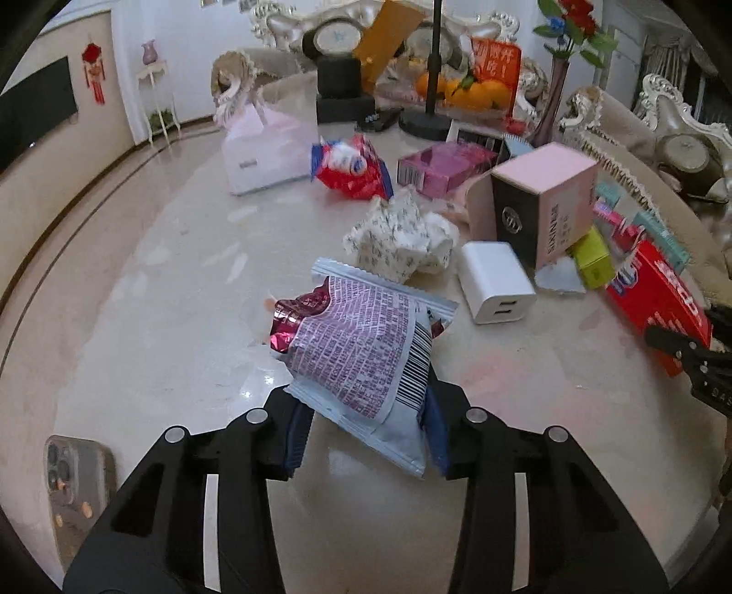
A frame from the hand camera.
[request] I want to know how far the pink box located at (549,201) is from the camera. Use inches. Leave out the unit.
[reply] 5.2
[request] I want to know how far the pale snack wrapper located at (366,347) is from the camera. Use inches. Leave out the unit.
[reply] 3.6
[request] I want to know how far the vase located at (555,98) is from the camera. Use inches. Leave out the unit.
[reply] 11.9
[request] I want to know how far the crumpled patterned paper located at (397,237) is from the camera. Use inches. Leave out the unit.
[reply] 5.7
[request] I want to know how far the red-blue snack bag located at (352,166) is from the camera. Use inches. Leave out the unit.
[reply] 8.8
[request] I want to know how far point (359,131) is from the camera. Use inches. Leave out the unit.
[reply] 14.8
